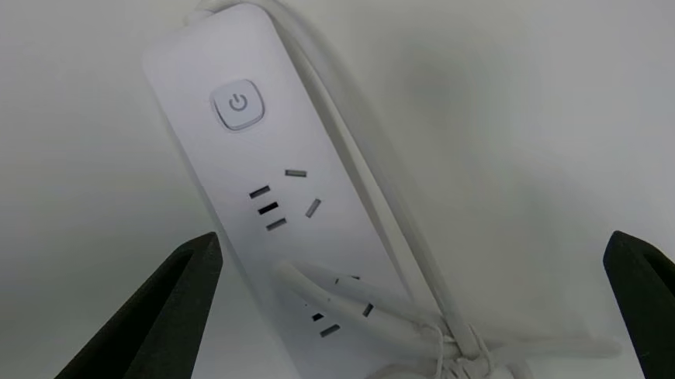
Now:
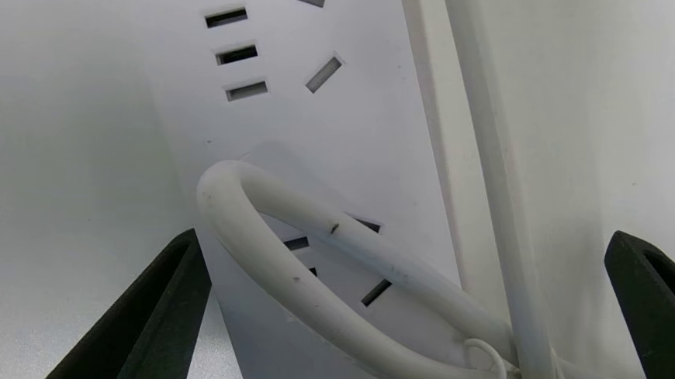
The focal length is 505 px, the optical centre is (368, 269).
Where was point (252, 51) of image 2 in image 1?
[275, 205]
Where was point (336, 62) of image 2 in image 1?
[318, 200]
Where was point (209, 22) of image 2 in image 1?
[251, 195]
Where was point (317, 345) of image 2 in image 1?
[340, 348]
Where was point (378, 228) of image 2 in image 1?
[358, 278]
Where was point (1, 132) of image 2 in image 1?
[134, 278]
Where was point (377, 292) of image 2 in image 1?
[368, 310]
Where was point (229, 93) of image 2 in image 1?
[267, 227]
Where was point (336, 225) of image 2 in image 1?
[337, 278]
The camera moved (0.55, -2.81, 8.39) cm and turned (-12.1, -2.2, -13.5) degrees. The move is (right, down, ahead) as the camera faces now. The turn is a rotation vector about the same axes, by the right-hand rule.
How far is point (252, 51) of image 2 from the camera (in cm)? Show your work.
In image 1: (275, 205)
Lens distortion: small
With the camera's turn undone = (275, 205) rotated by (12.1, 2.2, 13.5) degrees = (322, 74)
Parallax in x = 322 − 252 = 70 px
Pixels from centre = 322 − 368 = -46 px
Depth = (focal length × move right − pixels from centre × move ahead) ÷ parallax = (505 × 0.55 − (-46) × 8.39) ÷ 70 = (277.75 − (-385.94)) ÷ 70 = 663.69 ÷ 70 = 9.5 cm
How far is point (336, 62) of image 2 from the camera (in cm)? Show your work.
In image 1: (318, 200)
Lens distortion: small
With the camera's turn undone = (318, 200) rotated by (12.1, 2.2, 13.5) degrees = (367, 79)
Parallax in x = 367 − 336 = 31 px
Pixels from centre = 367 − 368 = -1 px
Depth = (focal length × move right − pixels from centre × move ahead) ÷ parallax = (505 × 0.55 − (-1) × 8.39) ÷ 31 = (277.75 − (-8.39)) ÷ 31 = 286.14 ÷ 31 = 9.2 cm
